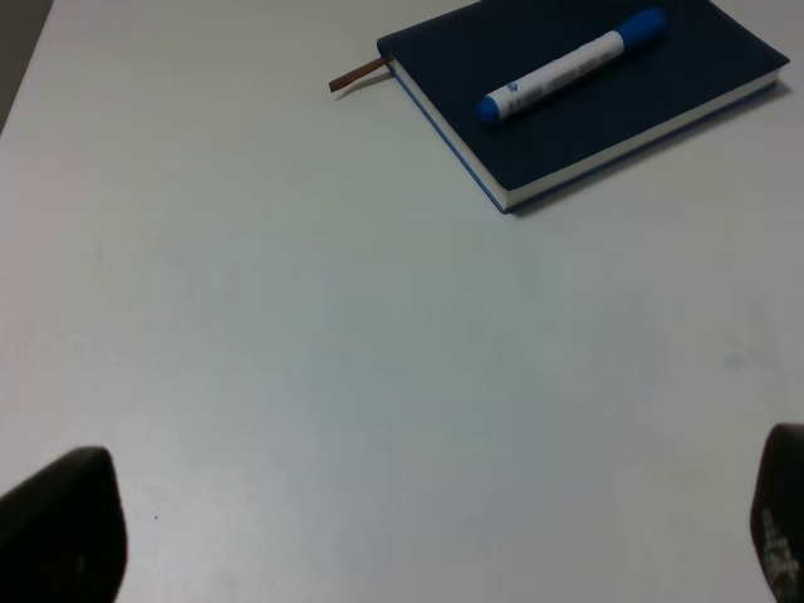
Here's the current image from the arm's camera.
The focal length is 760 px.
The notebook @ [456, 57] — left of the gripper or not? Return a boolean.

false

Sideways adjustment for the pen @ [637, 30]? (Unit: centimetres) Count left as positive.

-14.1

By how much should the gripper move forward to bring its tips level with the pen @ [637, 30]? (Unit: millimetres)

403

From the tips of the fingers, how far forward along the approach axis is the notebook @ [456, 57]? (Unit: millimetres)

411

